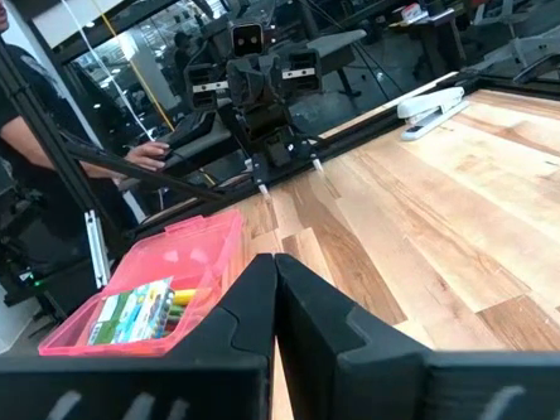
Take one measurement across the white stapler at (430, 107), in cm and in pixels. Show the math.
True span ≈ 5.4 cm
Endpoints: (426, 94), (436, 126)
Span in the image = √((436 − 426)² + (126 − 94)²) = 34 px
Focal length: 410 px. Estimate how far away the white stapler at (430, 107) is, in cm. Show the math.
Distance from the camera = focal length × true span ÷ span in the image = 410 × 5.4 ÷ 34 = 65.1 cm
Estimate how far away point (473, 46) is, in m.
3.286
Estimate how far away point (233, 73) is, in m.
0.566
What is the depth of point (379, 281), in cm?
38.8
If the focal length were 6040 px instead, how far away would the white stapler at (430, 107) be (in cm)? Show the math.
Distance from the camera = focal length × true span ÷ span in the image = 6040 × 5.4 ÷ 34 = 959.3 cm
